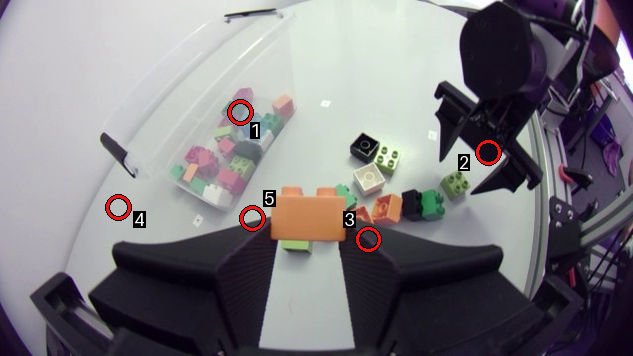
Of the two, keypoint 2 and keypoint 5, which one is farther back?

keypoint 5

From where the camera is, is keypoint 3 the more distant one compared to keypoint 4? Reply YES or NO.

NO

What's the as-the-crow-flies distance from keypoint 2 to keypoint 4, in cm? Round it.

62 centimeters

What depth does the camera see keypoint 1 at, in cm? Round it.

26 centimeters

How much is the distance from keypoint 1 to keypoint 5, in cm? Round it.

15 centimeters

